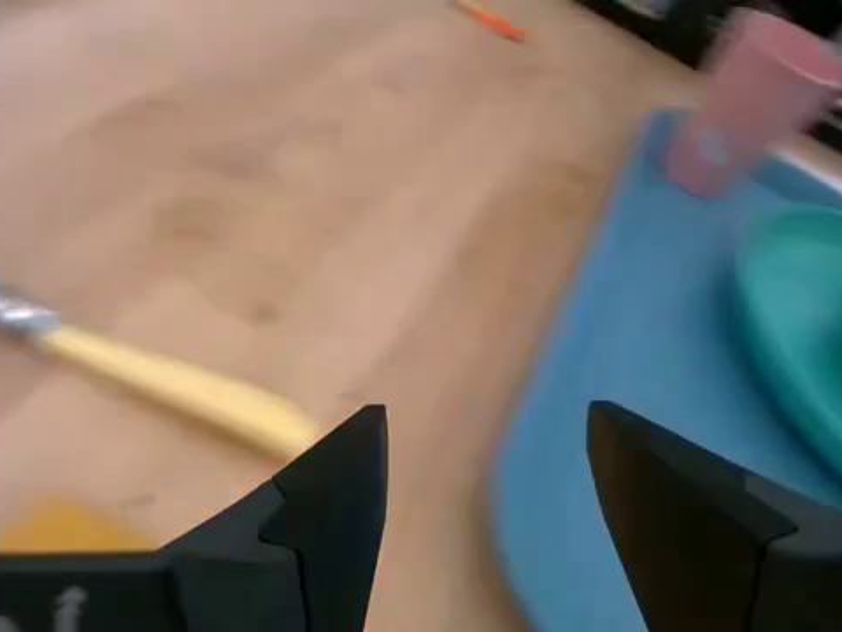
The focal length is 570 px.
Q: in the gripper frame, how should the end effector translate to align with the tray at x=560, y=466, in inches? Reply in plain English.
It needs 1.8 inches right and 3.5 inches down.

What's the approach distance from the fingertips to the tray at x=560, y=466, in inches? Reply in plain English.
Estimated 4.6 inches.

